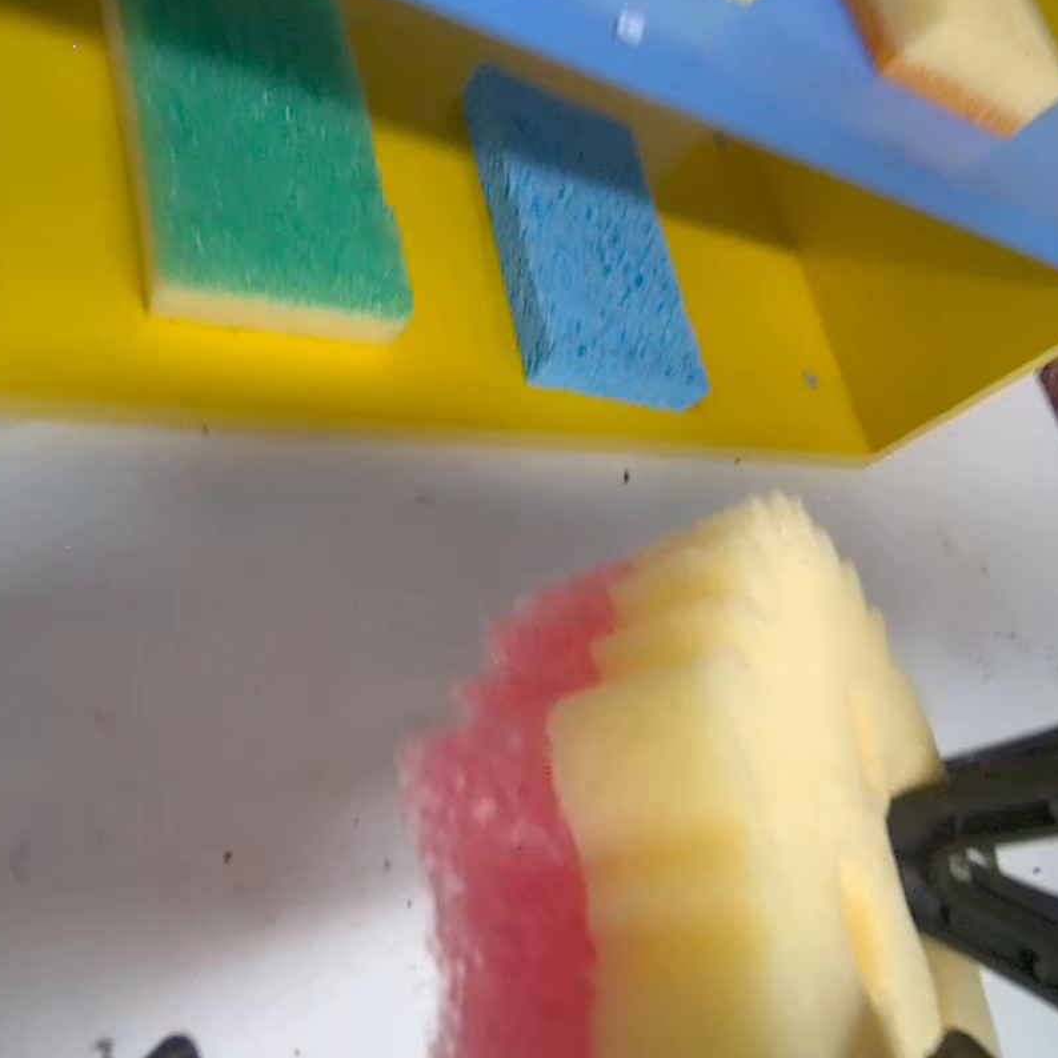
Prompt: How long would the blue sponge @ (577, 225) be if I held it up to a ruler?
Response: 122 mm.

Prompt: Estimate the distance from the camera to the blue sponge @ (577, 225).
Response: 327 mm.

